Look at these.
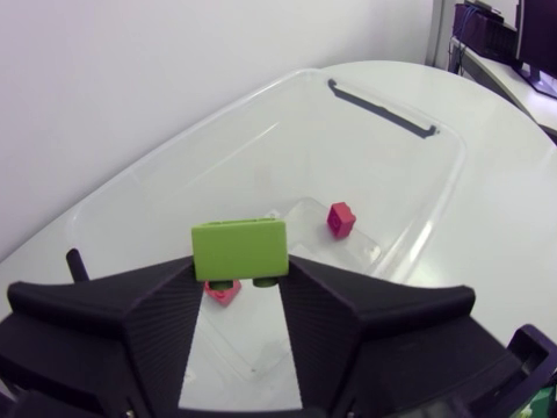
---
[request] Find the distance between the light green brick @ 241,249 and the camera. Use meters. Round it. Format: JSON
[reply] {"estimate_m": 0.09}
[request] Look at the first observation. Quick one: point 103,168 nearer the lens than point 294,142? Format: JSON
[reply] {"estimate": false}
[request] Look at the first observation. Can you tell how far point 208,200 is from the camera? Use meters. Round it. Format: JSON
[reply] {"estimate_m": 0.24}
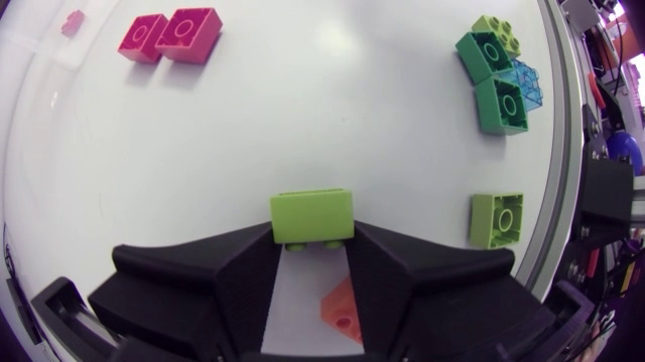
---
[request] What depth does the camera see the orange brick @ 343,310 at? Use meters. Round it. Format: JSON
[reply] {"estimate_m": 0.09}
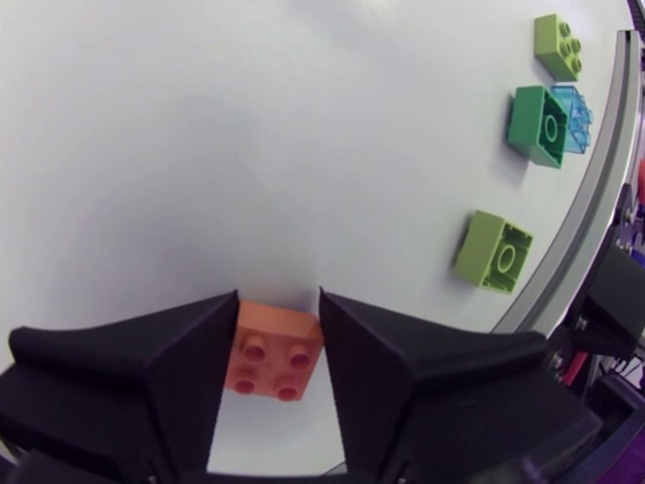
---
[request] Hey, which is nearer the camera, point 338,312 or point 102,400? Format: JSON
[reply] {"estimate": "point 102,400"}
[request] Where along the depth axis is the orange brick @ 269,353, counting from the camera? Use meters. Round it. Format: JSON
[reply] {"estimate_m": 0.10}
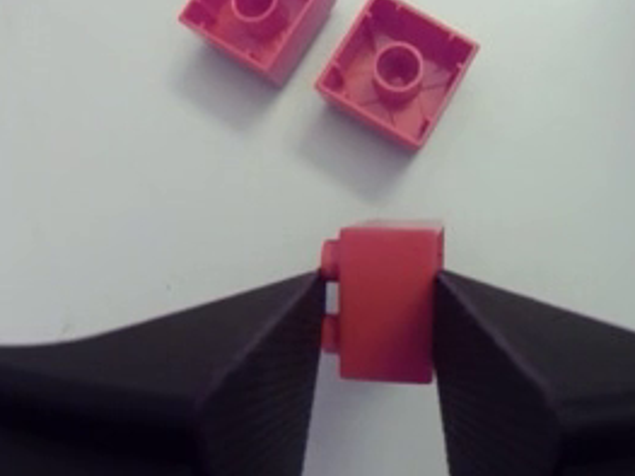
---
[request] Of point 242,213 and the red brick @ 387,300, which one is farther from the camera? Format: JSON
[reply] {"estimate": "point 242,213"}
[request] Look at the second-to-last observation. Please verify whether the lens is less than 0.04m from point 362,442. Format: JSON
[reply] {"estimate": false}
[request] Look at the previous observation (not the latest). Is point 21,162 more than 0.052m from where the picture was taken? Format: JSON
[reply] {"estimate": true}
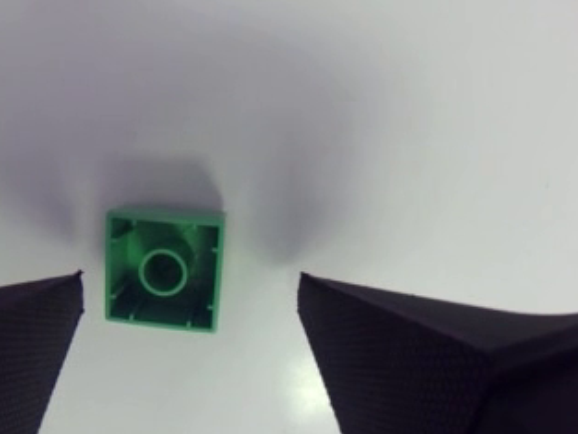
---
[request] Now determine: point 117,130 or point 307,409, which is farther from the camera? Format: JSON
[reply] {"estimate": "point 307,409"}
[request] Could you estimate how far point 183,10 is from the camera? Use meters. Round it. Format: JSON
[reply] {"estimate_m": 0.12}
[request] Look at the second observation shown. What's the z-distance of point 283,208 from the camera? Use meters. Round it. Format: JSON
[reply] {"estimate_m": 0.09}
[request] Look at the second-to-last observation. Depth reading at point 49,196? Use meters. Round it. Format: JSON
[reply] {"estimate_m": 0.17}
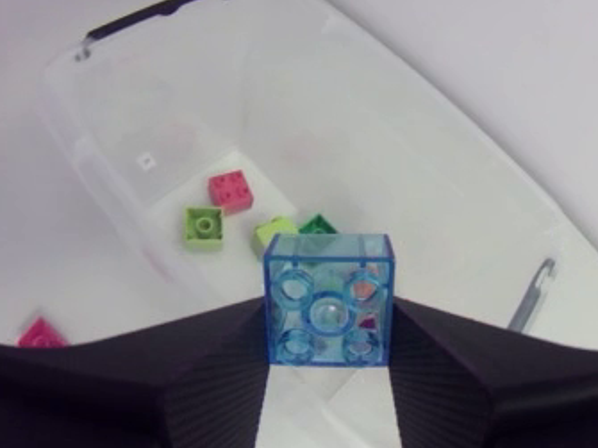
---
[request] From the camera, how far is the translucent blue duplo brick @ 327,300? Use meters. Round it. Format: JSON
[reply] {"estimate_m": 0.09}
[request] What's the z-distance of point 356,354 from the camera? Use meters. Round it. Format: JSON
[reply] {"estimate_m": 0.10}
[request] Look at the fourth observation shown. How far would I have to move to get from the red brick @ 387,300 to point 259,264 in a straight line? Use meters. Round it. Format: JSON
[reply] {"estimate_m": 0.07}
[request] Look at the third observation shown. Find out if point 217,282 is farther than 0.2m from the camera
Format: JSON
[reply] {"estimate": false}
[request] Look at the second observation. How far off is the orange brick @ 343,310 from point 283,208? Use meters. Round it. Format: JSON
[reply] {"estimate_m": 0.06}
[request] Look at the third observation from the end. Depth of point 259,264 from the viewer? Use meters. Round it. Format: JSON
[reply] {"estimate_m": 0.16}
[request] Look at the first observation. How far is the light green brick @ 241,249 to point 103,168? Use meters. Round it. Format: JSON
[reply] {"estimate_m": 0.46}
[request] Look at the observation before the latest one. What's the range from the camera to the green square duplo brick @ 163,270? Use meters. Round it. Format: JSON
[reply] {"estimate_m": 0.12}
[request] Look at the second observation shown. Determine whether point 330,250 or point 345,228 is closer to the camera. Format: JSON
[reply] {"estimate": "point 345,228"}
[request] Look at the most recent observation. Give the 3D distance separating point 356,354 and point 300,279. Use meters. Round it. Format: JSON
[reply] {"estimate_m": 0.02}
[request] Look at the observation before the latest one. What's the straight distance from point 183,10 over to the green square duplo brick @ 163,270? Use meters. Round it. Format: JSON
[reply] {"estimate_m": 0.08}
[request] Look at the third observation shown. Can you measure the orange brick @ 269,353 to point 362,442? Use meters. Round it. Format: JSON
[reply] {"estimate_m": 0.05}
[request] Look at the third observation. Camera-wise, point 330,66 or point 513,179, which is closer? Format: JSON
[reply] {"estimate": "point 330,66"}
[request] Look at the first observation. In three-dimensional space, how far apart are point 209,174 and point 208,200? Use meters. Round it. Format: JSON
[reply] {"estimate_m": 0.03}
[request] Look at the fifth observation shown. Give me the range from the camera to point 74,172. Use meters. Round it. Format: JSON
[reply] {"estimate_m": 0.12}
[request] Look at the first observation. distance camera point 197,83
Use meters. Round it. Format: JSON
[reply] {"estimate_m": 0.45}
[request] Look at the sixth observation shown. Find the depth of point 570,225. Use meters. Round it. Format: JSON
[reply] {"estimate_m": 0.46}
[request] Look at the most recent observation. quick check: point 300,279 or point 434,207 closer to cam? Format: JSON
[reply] {"estimate": "point 300,279"}
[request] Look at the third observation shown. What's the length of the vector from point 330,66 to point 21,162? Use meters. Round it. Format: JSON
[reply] {"estimate_m": 0.12}
